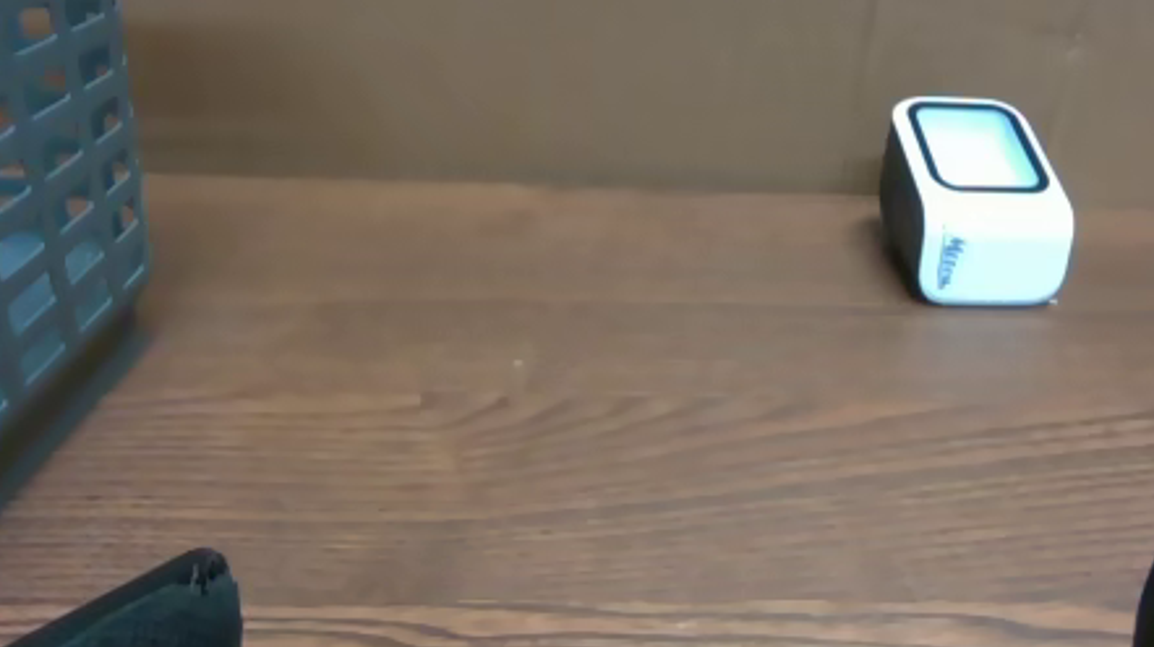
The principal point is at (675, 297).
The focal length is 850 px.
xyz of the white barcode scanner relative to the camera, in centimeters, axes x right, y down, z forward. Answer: 16.8, -5.0, 47.5
